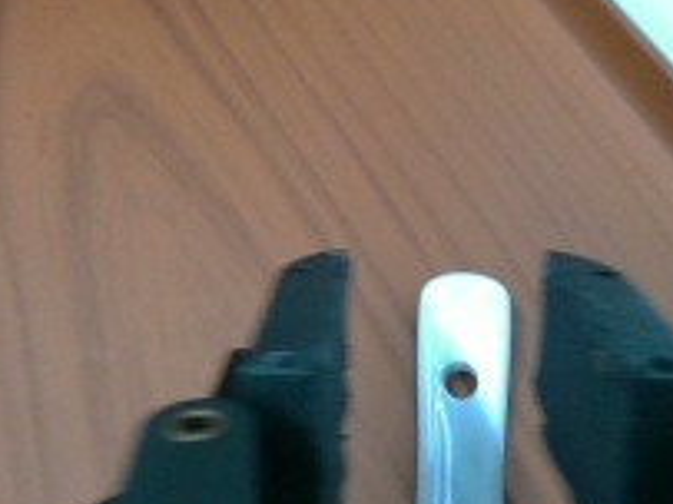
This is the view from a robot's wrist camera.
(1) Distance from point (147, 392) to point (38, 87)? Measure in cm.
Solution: 9cm.
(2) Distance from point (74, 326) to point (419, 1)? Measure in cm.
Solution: 12cm.
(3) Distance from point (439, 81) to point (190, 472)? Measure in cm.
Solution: 13cm.
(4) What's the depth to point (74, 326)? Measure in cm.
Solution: 15cm.
